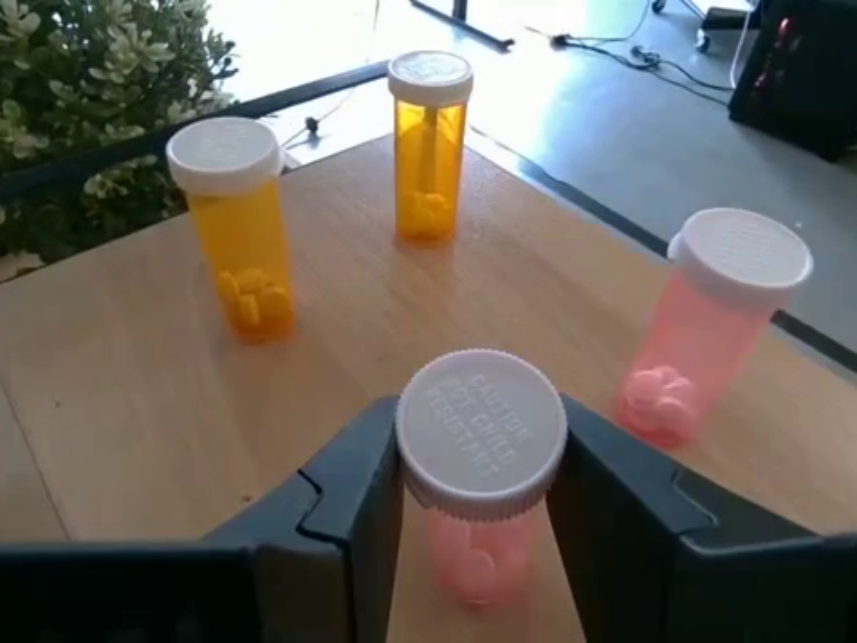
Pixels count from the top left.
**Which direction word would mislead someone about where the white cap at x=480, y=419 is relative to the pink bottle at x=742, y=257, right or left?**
right

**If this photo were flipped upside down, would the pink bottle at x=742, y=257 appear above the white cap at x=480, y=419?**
no

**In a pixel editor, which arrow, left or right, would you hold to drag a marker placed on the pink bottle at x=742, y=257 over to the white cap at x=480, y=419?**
left

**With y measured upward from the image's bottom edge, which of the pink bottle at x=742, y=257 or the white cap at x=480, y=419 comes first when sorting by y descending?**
the pink bottle

